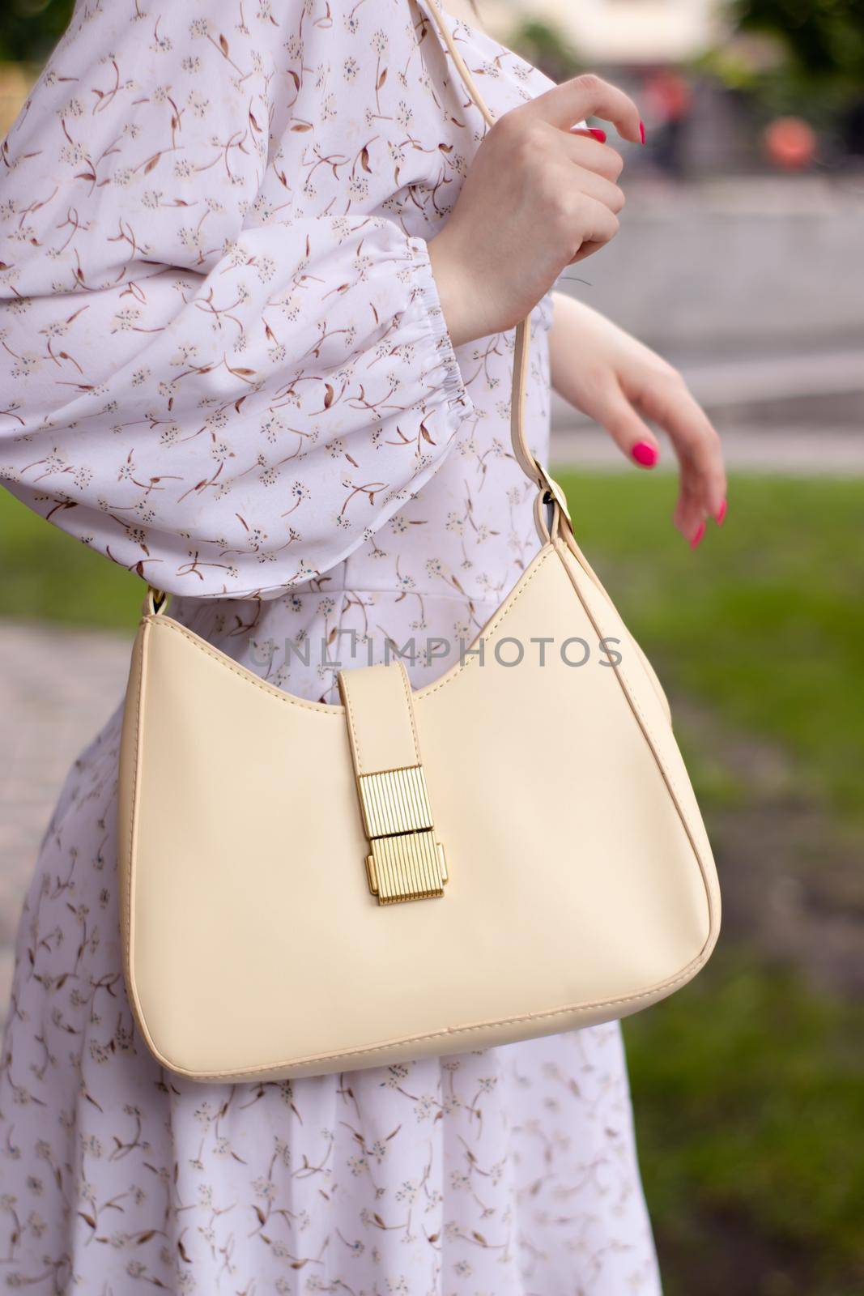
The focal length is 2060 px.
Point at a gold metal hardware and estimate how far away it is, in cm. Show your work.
Position in the image: (401, 836)
Endpoints: (389, 770), (412, 898)
Apparent size = √((412 − 389)² + (898 − 770)²) = 130 px
Real size ≈ 5.8 cm
Distance from the camera = focal length × real size / apparent size = 2060 × 5.8 / 130 = 91.9 cm
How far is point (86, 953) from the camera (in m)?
1.03
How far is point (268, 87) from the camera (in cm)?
93.0
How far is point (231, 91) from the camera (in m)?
0.91
